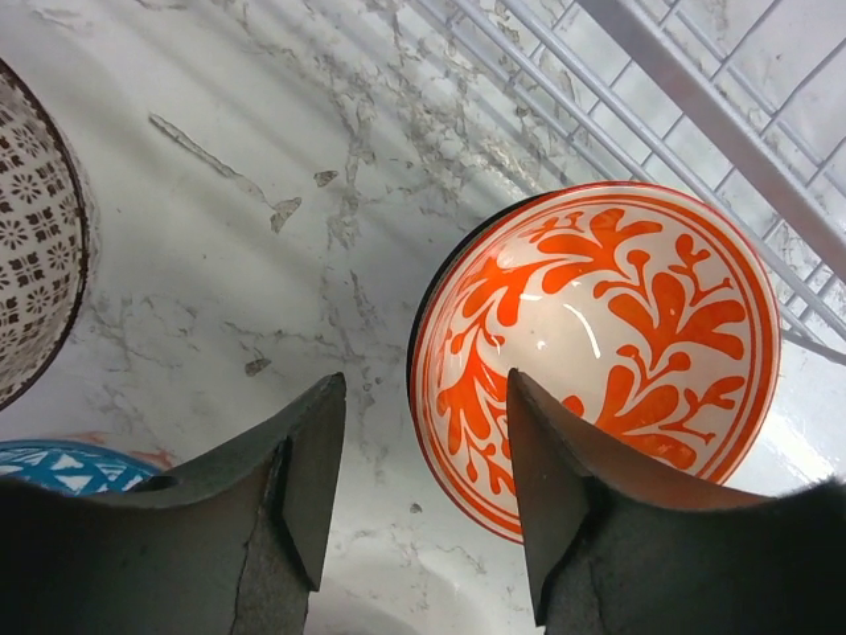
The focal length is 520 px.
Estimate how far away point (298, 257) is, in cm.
20.3
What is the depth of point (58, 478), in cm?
18.7
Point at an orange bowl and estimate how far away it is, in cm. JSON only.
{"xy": [621, 291], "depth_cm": 18.2}
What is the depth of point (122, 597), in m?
0.048
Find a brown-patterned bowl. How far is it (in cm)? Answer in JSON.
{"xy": [48, 212], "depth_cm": 17.3}
